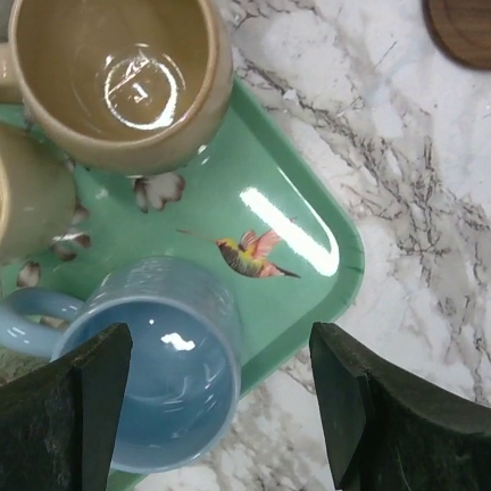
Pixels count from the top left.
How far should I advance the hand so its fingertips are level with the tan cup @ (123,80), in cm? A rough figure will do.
17
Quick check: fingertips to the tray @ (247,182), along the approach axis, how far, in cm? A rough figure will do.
14
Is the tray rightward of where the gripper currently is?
yes
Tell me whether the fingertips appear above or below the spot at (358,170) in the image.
below
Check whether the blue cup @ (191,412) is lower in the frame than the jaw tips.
yes
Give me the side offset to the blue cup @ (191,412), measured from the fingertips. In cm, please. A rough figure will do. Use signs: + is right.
-2
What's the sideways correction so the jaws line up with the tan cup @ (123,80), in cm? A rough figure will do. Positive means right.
-6
